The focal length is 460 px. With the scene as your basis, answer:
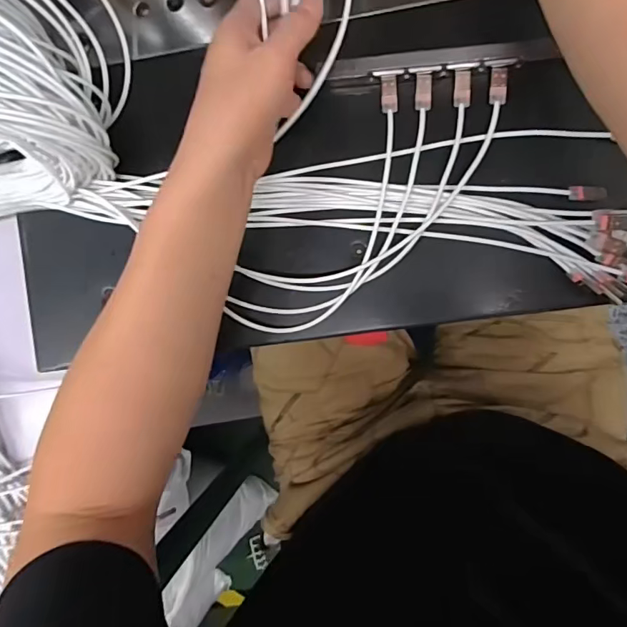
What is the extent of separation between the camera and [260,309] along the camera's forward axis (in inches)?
15.12

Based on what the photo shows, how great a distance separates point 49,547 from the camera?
0.294 metres

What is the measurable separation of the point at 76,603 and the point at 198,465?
0.758 metres

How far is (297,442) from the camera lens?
558 mm

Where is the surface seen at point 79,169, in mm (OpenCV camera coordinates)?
(-172, -110, 355)

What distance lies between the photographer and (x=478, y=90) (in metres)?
0.328

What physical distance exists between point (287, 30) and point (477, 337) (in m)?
0.400

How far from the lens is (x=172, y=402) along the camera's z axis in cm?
32.1

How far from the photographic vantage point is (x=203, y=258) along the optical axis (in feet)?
0.990

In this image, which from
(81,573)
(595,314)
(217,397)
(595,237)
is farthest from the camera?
(217,397)

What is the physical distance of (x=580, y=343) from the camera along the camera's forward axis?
0.489m

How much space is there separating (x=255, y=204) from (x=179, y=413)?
0.168 metres

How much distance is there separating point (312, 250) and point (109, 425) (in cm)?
19.1

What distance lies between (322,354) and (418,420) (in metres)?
0.129

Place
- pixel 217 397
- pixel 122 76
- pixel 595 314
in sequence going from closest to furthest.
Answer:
pixel 122 76 → pixel 595 314 → pixel 217 397

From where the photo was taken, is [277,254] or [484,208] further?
[277,254]

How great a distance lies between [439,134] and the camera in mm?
337

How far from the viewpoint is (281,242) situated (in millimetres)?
393

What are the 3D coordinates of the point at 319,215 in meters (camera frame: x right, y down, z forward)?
(0.008, -0.082, 0.370)

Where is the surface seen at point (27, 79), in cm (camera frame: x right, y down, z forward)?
(-18.7, -15.7, 31.2)

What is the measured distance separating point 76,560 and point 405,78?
387mm

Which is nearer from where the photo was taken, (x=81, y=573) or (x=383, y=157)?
(x=81, y=573)
